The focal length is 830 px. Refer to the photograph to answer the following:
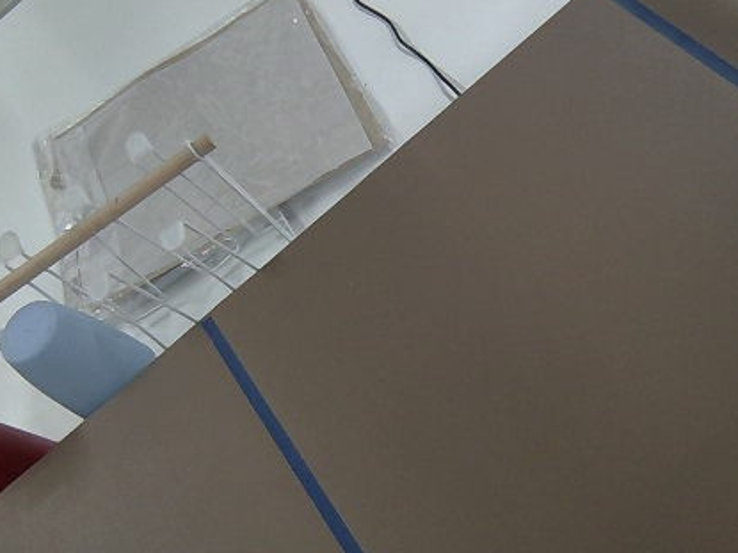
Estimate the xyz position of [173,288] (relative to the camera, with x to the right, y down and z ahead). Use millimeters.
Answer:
(-187, 13, 818)

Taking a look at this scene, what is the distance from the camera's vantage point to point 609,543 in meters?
0.46

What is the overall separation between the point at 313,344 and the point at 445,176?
158mm

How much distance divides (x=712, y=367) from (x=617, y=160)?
0.16 meters

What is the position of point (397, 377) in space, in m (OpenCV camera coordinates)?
(0.019, 0.070, 0.566)

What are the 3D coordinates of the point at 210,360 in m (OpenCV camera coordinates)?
(-0.119, 0.064, 0.636)

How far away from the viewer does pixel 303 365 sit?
0.60m

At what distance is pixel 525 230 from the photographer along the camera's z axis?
0.57 metres

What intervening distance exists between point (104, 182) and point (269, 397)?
426 mm

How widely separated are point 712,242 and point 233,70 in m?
0.57

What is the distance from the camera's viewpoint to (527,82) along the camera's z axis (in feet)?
2.06

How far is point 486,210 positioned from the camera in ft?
1.95

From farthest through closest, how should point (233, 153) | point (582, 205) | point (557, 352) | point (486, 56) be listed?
point (233, 153), point (486, 56), point (582, 205), point (557, 352)

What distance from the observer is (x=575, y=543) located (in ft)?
1.54

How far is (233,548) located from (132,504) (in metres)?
0.10

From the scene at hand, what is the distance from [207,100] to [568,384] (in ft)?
1.82

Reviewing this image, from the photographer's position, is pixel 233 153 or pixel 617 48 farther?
pixel 233 153

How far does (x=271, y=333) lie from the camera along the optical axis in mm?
624

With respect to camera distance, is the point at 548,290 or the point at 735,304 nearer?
the point at 735,304

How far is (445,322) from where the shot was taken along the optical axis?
1.865 ft

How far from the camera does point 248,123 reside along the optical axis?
870mm

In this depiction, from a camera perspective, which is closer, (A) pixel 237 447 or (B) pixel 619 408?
(B) pixel 619 408

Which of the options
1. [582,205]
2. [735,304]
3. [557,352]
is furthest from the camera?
[582,205]
